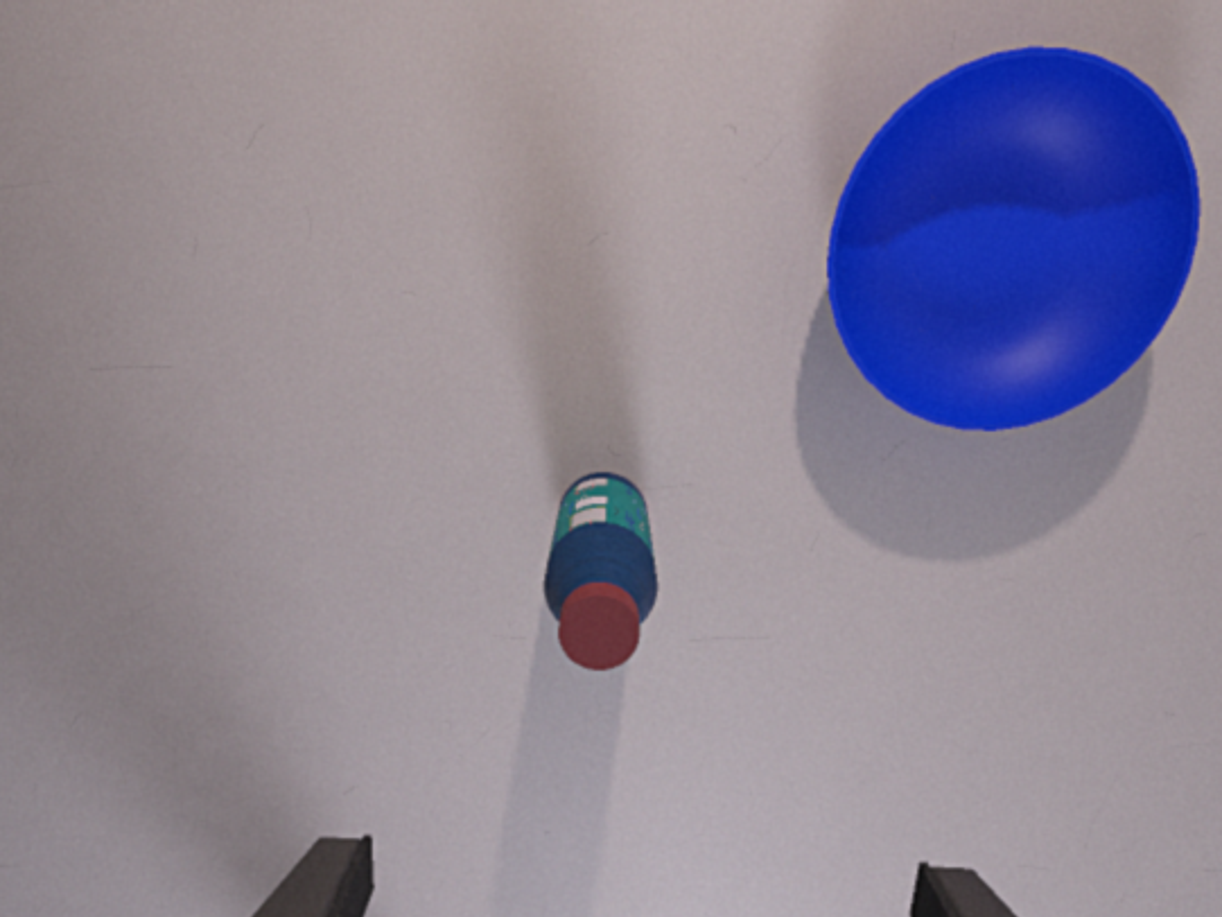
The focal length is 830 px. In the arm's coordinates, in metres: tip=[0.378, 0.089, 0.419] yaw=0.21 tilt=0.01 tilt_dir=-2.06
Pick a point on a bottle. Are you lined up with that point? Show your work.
Bottle: at (601, 570)
Where the gripper would land: (621, 448)
Gap right in the image ≈ -0.008 m
Gap up in the image ≈ -0.021 m
Image right, in the arm's axes = (cos(yaw), sin(yaw)) = (cos(0.21), sin(0.21)) = (0.978, 0.208)
Image up, in the arm's axes = (-sin(yaw), cos(yaw)) = (-0.208, 0.978)
Move = gap right × image right + gap up × image up = -0.008 × (0.978, 0.208) + (-0.021) × (-0.208, 0.978) = (-0.003, -0.022) m
Goal = tip + move = (0.378, 0.089) + (-0.003, -0.022) = (0.375, 0.067) m
Distance to move = √((-0.003)² + (-0.022)²) = 0.022 m
Lined up (within 0.02 m)? 0.022 ≥ 0.02, so no
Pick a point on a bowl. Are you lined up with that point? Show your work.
Bowl: at (1013, 238)
Where the gripper would land: (621, 448)
Gap right in the image ≈ 0.179 m
Gap up in the image ≈ 0.110 m
Image right, in the arm's axes = (cos(yaw), sin(yaw)) = (cos(0.21), sin(0.21)) = (0.978, 0.208)
Image up, in the arm's axes = (-sin(yaw), cos(yaw)) = (-0.208, 0.978)
Move = gap right × image right + gap up × image up = 0.179 × (0.978, 0.208) + 0.110 × (-0.208, 0.978) = (0.152, 0.145) m
Goal = tip + move = (0.378, 0.089) + (0.152, 0.145) = (0.530, 0.234) m
Distance to move = √(0.152² + 0.145²) = 0.210 m
Lined up (within 0.02 m)? 0.210 ≥ 0.02, so no
